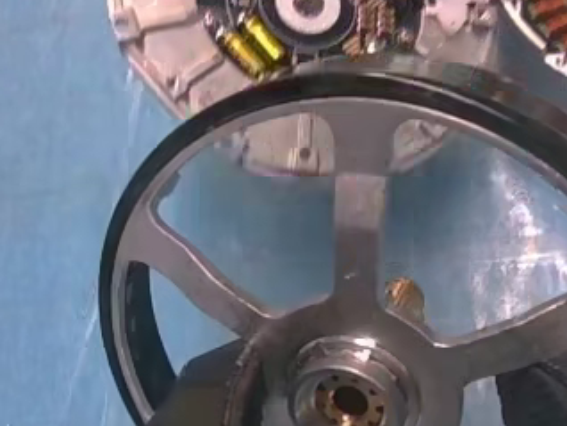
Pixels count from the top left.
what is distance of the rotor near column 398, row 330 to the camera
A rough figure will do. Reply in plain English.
Depth: 0.09 meters.

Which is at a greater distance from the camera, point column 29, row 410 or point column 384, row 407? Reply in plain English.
Point column 29, row 410 is the farther one.

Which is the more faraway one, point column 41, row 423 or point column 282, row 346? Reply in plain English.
It would be point column 41, row 423.

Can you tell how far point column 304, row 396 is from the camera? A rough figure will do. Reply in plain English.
The camera is 0.10 meters from point column 304, row 396.

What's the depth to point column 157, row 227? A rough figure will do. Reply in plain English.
The camera is 0.10 meters from point column 157, row 227.

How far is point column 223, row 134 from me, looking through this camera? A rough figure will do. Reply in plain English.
It's 0.09 meters away.

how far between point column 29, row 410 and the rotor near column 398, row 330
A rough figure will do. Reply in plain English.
Straight line: 0.15 meters.

